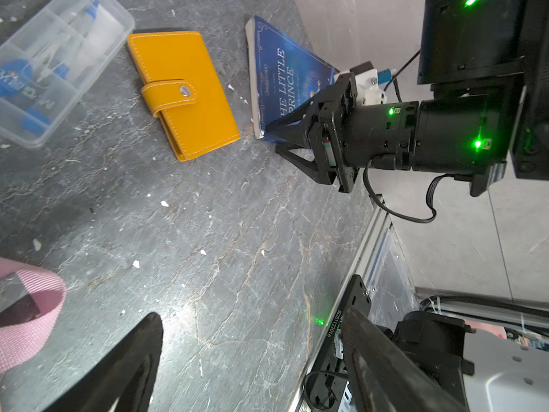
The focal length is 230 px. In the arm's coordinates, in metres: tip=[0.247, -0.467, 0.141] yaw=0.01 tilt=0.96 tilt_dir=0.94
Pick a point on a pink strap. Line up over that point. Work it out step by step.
Pink strap: pixel (8, 345)
Spot straight below the gripper: (149, 294)
Error right in the image ≈ -0.077 m
Error up in the image ≈ -0.019 m
Image right, in the arm's axes = (cos(yaw), sin(yaw)) = (cos(0.01), sin(0.01)) = (1.000, 0.010)
Image up, in the arm's axes = (-sin(yaw), cos(yaw)) = (-0.010, 1.000)
Move = error right × image right + error up × image up = -0.077 × (1.000, 0.010) + (-0.019) × (-0.010, 1.000) = (-0.077, -0.020) m
Target = tip + move = (0.247, -0.467) + (-0.077, -0.020) = (0.170, -0.487) m
Length of the move = √((-0.077)² + (-0.020)²) = 0.080 m
Lined up before moving (within 0.02 m)? 0.080 ≥ 0.02, so no
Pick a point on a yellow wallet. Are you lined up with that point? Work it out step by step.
Yellow wallet: pixel (184, 96)
Spot straight below the gripper: (149, 294)
Error right in the image ≈ 0.005 m
Error up in the image ≈ 0.157 m
Image right, in the arm's axes = (cos(yaw), sin(yaw)) = (cos(0.01), sin(0.01)) = (1.000, 0.010)
Image up, in the arm's axes = (-sin(yaw), cos(yaw)) = (-0.010, 1.000)
Move = error right × image right + error up × image up = 0.005 × (1.000, 0.010) + 0.157 × (-0.010, 1.000) = (0.003, 0.157) m
Target = tip + move = (0.247, -0.467) + (0.003, 0.157) = (0.250, -0.310) m
Length of the move = √(0.003² + 0.157²) = 0.157 m
Lined up (within 0.02 m)? 0.157 ≥ 0.02, so no
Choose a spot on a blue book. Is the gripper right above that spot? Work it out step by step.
Blue book: pixel (289, 73)
Spot straight below the gripper: (149, 294)
Error right in the image ≈ 0.155 m
Error up in the image ≈ 0.263 m
Image right, in the arm's axes = (cos(yaw), sin(yaw)) = (cos(0.01), sin(0.01)) = (1.000, 0.010)
Image up, in the arm's axes = (-sin(yaw), cos(yaw)) = (-0.010, 1.000)
Move = error right × image right + error up × image up = 0.155 × (1.000, 0.010) + 0.263 × (-0.010, 1.000) = (0.152, 0.265) m
Target = tip + move = (0.247, -0.467) + (0.152, 0.265) = (0.399, -0.202) m
Length of the move = √(0.152² + 0.265²) = 0.305 m
Lined up (within 0.02 m)? 0.305 ≥ 0.02, so no
